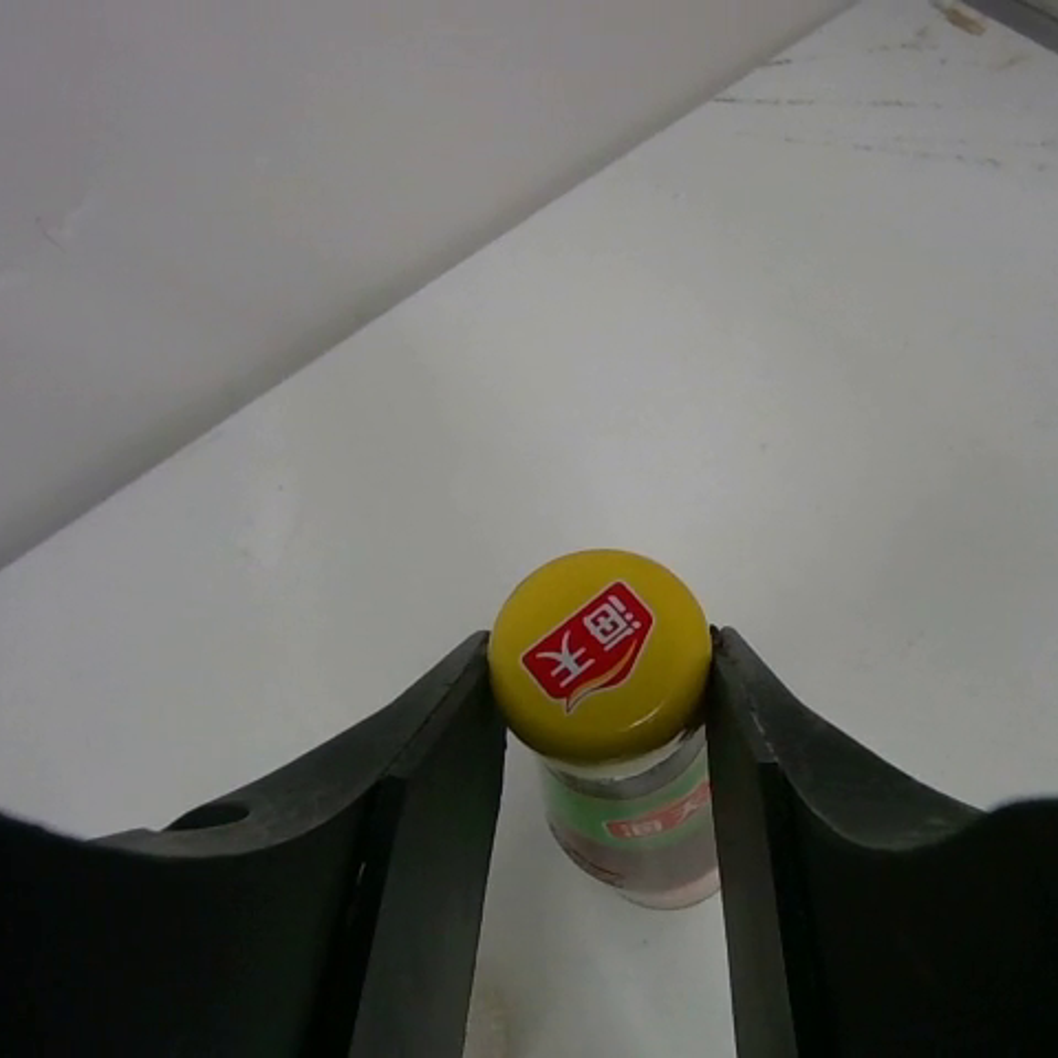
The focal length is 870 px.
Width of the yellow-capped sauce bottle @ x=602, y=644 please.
2.7 centimeters

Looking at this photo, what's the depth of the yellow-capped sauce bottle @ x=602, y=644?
12.2 centimeters

